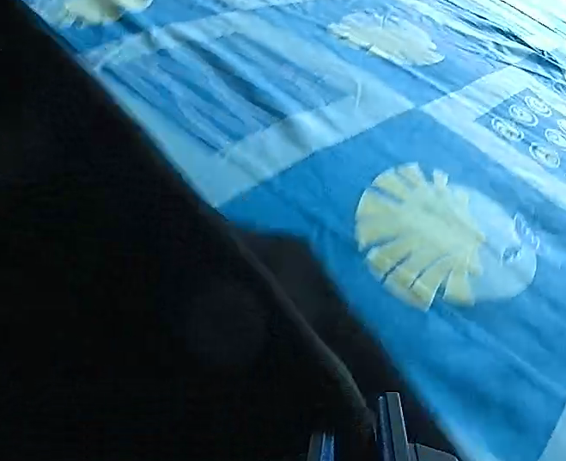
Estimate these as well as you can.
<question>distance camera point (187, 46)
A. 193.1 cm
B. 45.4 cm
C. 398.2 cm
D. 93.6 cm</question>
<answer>B</answer>
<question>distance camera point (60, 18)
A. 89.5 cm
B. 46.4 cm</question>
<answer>B</answer>
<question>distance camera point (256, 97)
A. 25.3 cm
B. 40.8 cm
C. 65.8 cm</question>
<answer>B</answer>
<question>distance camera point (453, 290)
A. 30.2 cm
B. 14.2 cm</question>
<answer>A</answer>
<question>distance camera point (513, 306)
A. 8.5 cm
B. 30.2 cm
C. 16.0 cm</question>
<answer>B</answer>
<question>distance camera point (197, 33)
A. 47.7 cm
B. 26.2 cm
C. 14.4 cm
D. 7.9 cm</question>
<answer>A</answer>
